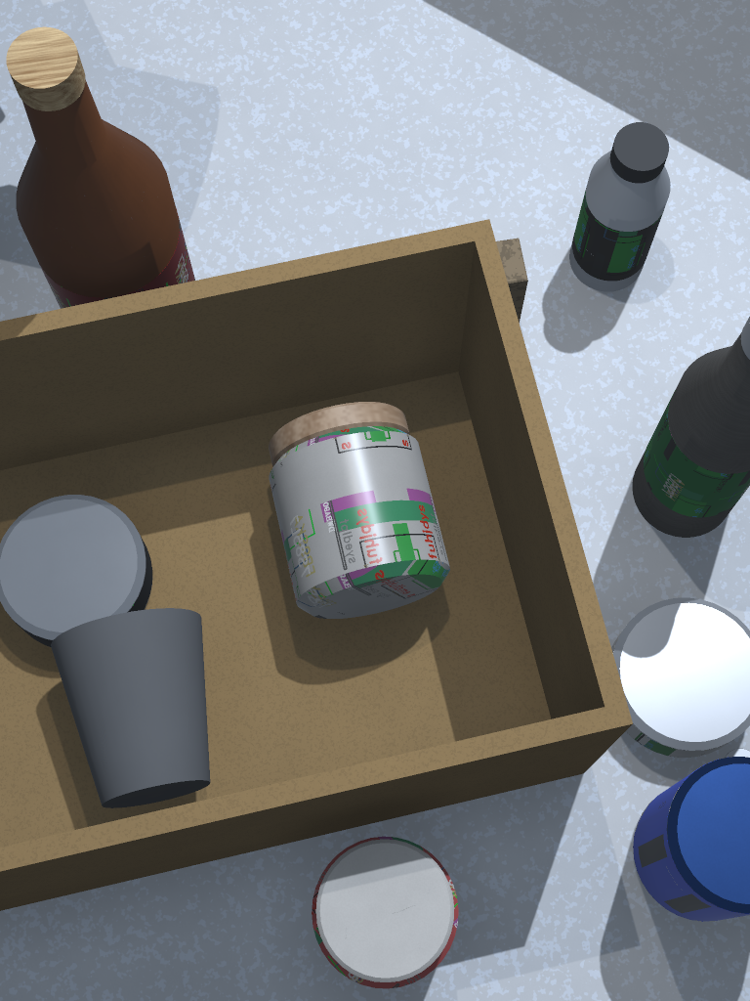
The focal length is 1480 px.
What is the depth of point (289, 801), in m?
0.655
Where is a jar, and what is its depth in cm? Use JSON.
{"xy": [385, 912], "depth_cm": 70.4}
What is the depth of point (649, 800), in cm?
82.2
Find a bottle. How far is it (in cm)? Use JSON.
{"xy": [621, 209], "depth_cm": 82.6}
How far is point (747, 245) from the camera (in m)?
0.927
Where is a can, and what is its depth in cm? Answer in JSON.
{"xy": [685, 676], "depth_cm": 80.8}
